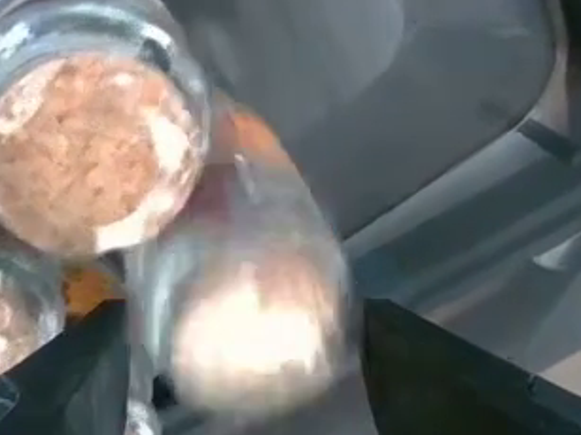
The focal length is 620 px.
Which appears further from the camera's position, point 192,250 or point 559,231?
point 559,231

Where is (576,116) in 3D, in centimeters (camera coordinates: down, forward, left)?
(-3.0, 19.5, -8.3)

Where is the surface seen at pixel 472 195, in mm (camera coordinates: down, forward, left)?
(-7, 201, -55)

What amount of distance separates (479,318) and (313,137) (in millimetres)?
97

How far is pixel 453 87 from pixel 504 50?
0.016 m

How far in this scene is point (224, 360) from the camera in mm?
91

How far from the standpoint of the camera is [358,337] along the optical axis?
10.2cm

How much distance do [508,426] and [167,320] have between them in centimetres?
4.8

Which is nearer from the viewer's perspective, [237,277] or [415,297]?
[237,277]

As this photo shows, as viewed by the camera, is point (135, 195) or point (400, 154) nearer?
point (135, 195)

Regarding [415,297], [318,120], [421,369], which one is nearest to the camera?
[421,369]

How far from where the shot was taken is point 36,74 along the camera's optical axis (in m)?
0.080

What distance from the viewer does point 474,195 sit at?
20.1 centimetres

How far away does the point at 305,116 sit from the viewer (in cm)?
16.5

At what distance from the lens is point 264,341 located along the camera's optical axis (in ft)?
0.301

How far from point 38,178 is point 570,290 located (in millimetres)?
192

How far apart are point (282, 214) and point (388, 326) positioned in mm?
24

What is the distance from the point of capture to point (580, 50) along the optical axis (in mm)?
183

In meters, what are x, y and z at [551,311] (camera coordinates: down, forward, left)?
(0.032, 0.226, -0.089)

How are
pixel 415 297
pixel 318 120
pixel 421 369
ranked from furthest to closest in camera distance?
pixel 415 297 → pixel 318 120 → pixel 421 369

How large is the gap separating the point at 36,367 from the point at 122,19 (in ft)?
0.170

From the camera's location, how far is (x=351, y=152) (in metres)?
0.176

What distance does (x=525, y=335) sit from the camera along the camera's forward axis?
22.9 cm
